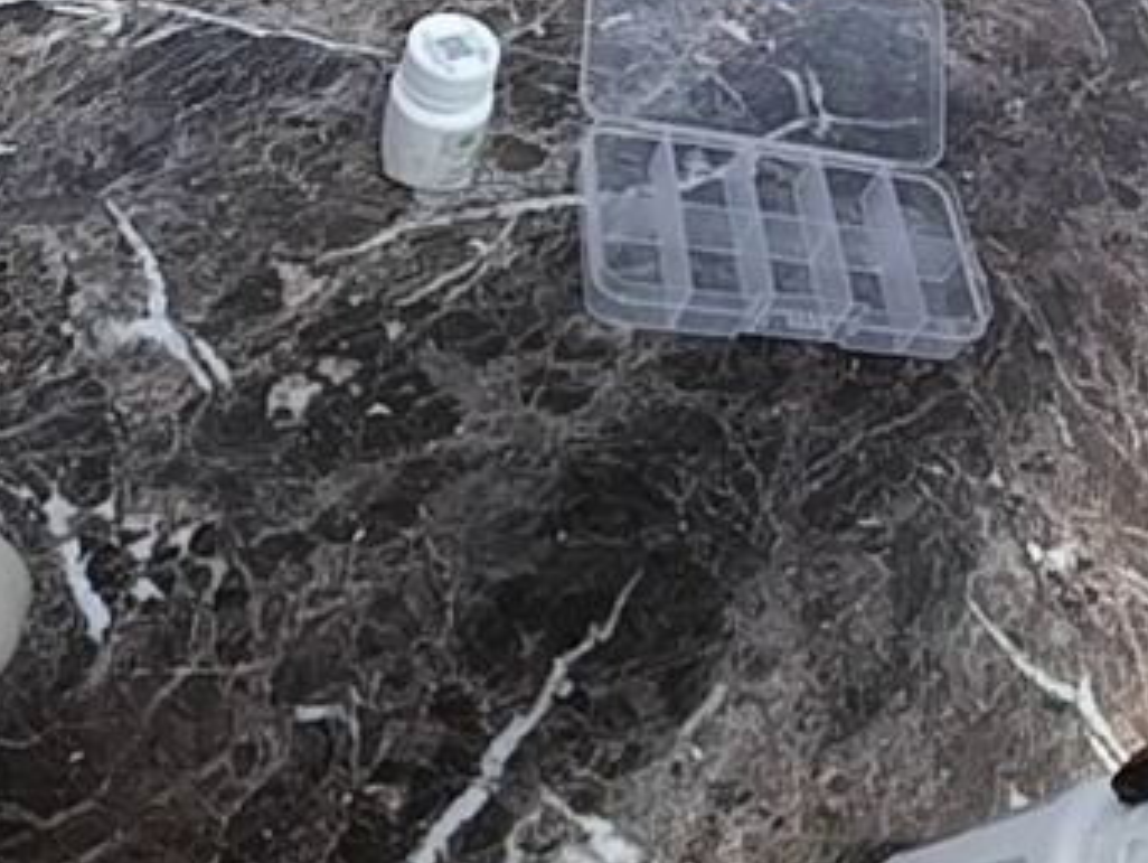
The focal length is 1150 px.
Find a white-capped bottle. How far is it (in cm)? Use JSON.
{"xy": [441, 99], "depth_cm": 30.4}
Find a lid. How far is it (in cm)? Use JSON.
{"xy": [733, 38], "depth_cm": 40.1}
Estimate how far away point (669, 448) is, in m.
0.302
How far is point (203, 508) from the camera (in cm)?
27.4
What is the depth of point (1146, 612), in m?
0.292
